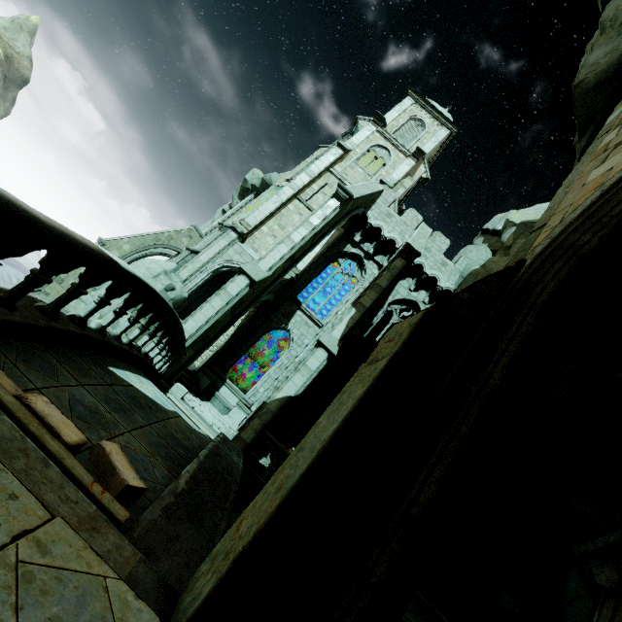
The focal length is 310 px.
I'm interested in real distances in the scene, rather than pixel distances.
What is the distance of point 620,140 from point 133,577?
6.59 metres

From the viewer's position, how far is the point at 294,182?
20.9 m

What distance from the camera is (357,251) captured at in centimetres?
2073

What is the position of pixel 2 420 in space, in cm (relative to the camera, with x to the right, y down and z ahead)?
(-241, 86, 243)

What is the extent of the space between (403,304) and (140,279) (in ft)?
57.5

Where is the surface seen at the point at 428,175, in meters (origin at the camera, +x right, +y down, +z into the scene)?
(9.41, -10.89, 24.98)

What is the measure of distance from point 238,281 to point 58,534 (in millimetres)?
10860

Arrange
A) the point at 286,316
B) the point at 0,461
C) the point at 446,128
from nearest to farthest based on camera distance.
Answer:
1. the point at 0,461
2. the point at 286,316
3. the point at 446,128

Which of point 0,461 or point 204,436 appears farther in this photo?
point 204,436

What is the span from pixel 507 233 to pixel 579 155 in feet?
49.8

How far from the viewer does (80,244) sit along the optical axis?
12.3 ft

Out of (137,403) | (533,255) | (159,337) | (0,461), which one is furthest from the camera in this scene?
(159,337)

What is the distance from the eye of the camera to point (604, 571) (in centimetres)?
338

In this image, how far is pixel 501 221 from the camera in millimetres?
24625

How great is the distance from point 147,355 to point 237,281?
4.82 meters

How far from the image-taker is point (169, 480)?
402 cm

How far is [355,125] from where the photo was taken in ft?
80.0

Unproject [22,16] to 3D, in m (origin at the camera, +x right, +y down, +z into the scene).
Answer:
(-42.54, -43.54, 45.91)

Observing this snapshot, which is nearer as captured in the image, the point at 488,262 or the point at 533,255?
the point at 533,255

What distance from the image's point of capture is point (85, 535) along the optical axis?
2.13 meters

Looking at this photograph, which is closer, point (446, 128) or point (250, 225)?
point (250, 225)

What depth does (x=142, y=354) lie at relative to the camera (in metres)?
8.23

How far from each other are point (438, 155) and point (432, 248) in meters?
14.6
